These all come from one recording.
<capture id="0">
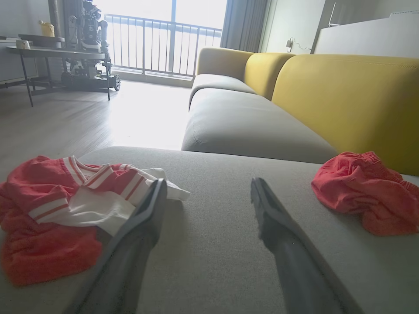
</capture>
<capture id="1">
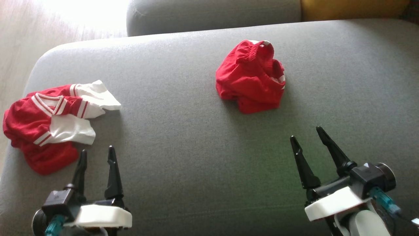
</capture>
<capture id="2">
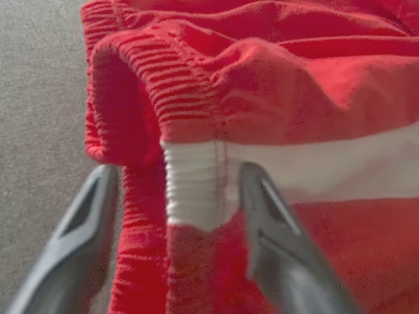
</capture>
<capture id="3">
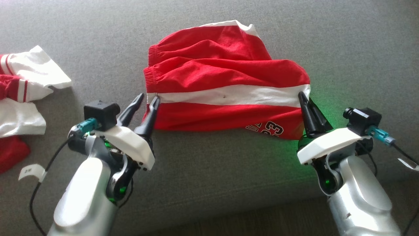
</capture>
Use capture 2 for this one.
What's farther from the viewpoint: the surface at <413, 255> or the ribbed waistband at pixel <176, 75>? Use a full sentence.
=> Comparing how far the surface at <413, 255> and the ribbed waistband at pixel <176, 75> are from the camera, the farther is the surface at <413, 255>.
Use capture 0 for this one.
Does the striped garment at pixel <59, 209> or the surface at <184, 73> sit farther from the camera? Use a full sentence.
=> Of the striped garment at pixel <59, 209> and the surface at <184, 73>, the one sitting further away is the surface at <184, 73>.
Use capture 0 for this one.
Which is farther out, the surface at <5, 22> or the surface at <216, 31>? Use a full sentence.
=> Of the surface at <5, 22> and the surface at <216, 31>, the more remote from the camera is the surface at <216, 31>.
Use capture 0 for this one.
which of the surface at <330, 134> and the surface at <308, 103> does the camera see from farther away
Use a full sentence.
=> Between the surface at <308, 103> and the surface at <330, 134>, the one that lies farther from the camera is the surface at <308, 103>.
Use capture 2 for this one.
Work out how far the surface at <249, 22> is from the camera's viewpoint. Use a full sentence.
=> The estimated depth of the surface at <249, 22> from the camera is 19.5 centimetres.
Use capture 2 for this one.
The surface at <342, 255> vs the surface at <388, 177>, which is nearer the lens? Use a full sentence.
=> Out of the surface at <342, 255> and the surface at <388, 177>, closest to the camera is the surface at <342, 255>.
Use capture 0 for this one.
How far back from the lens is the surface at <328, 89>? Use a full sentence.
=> The surface at <328, 89> lies at roughly 89.9 centimetres from the camera.
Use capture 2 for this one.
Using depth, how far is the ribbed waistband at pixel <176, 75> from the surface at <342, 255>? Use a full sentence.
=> The distance of the ribbed waistband at pixel <176, 75> from the surface at <342, 255> is about 7.9 centimetres.
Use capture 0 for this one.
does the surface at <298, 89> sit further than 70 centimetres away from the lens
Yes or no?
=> Yes
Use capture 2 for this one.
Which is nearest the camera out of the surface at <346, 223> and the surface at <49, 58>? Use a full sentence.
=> The nearer to the camera, of the surface at <346, 223> and the surface at <49, 58>, is the surface at <346, 223>.
